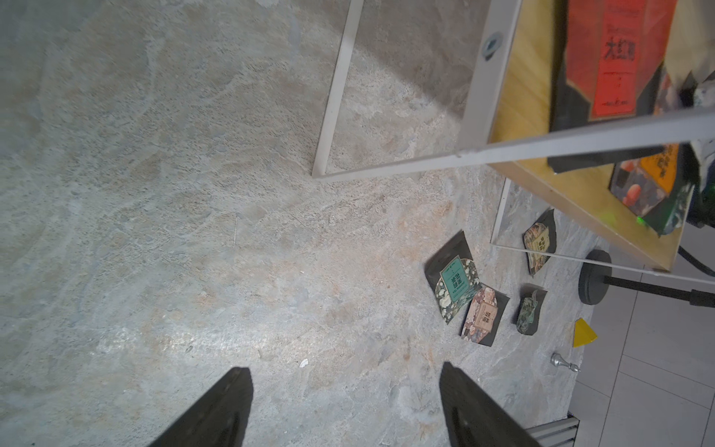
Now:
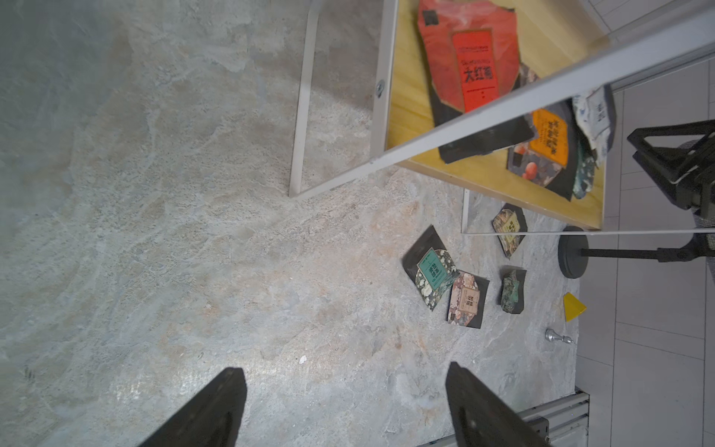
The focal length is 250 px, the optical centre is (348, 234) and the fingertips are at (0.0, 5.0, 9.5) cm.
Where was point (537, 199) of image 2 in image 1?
[627, 231]
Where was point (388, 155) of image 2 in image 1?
[491, 150]
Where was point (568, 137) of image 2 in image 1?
[678, 158]
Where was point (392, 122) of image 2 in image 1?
[504, 101]
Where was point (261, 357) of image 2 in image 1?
[258, 357]
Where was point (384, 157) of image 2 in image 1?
[484, 153]
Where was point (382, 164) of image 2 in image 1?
[474, 160]
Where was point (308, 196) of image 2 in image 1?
[334, 179]
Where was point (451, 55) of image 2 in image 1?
[597, 13]
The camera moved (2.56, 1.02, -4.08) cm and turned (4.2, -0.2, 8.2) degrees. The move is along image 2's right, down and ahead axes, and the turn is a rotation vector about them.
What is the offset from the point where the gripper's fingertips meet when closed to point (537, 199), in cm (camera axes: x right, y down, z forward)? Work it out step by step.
Same point in image 1: (627, 231)
Lens distortion: small
Corrected for the turn = (627, 231) rotated by (-4.2, 0.2, -8.2) degrees = (626, 209)
Disparity in x = 626 - 537 = 89 px
Pixels from centre = 626 - 348 = 278 px
Depth = (focal length * move right - pixels from centre * move ahead) / disparity = (250 * 2.56 - 278 * (-4.08)) / 89 = (640 - (-1134.24)) / 89 = 1774.24 / 89 = 19.9 cm
Right of the camera ≈ 15.1 cm
Down from the camera ≈ -2.6 cm
Offset = (right, down, depth) - fingertips = (15.1, -2.6, 19.9) - (0.0, 5.0, 9.5) = (15.1, -7.6, 10.4) cm
Between the fingers? no
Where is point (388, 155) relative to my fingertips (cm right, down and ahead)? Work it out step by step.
Same point in image 1: (491, 150)
Lens distortion: small
Corrected for the turn = (491, 150) rotated by (-4.2, 0.2, -8.2) degrees = (477, 151)
Disparity in x = 477 - 388 = 89 px
Pixels from centre = 477 - 348 = 129 px
Depth = (focal length * move right - pixels from centre * move ahead) / disparity = (250 * 2.56 - 129 * (-4.08)) / 89 = (640 - (-526.32)) / 89 = 1166.32 / 89 = 13.1 cm
Right of the camera ≈ 2.1 cm
Down from the camera ≈ -3.9 cm
Offset = (right, down, depth) - fingertips = (2.1, -3.9, 13.1) - (0.0, 5.0, 9.5) = (2.1, -8.9, 3.6) cm
Between the fingers? no
